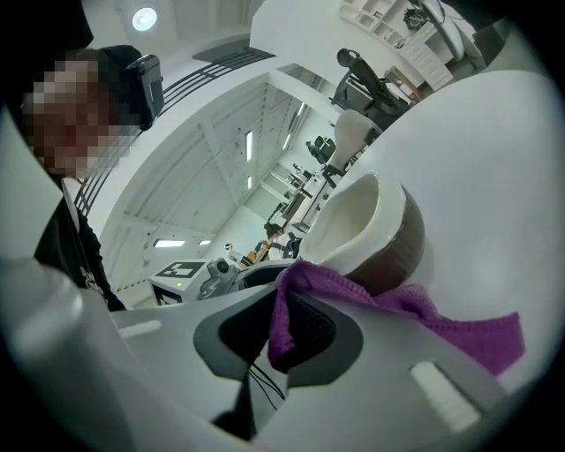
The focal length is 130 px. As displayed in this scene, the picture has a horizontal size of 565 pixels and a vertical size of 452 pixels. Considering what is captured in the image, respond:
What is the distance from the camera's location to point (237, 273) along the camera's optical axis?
0.19 metres

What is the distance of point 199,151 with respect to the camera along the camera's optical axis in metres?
2.21

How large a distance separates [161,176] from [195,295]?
2615 millimetres

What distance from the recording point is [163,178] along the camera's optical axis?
1.79m

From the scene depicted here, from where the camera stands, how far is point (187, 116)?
4.397 feet

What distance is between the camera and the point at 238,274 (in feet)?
0.62

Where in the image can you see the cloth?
(468, 340)

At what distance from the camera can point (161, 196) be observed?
1.98m

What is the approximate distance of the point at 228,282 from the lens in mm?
169

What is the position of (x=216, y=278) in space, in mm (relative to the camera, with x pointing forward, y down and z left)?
(162, 81, 90)

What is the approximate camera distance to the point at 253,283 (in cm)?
18.1

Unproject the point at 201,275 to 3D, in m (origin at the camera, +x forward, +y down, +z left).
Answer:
(0.151, 0.074, 0.106)
